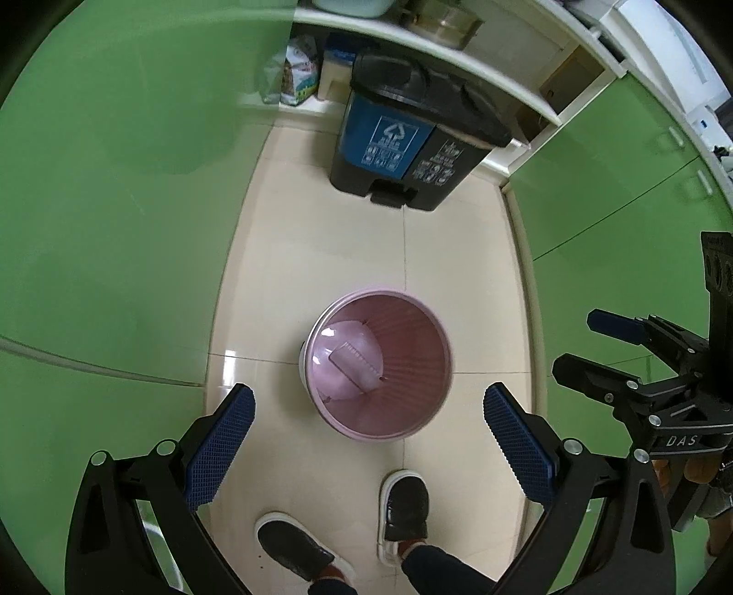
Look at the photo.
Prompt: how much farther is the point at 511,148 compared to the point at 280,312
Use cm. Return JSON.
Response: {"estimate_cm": 20.6}

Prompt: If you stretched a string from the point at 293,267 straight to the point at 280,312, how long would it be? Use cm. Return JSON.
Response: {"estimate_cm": 11.7}

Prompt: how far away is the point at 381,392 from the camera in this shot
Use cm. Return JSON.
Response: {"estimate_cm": 52.5}

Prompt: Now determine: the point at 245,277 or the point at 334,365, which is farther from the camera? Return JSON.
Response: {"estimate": "point at 245,277"}

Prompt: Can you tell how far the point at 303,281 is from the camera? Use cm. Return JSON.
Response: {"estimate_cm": 66.2}

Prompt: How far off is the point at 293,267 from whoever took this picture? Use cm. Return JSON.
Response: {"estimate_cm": 66.4}

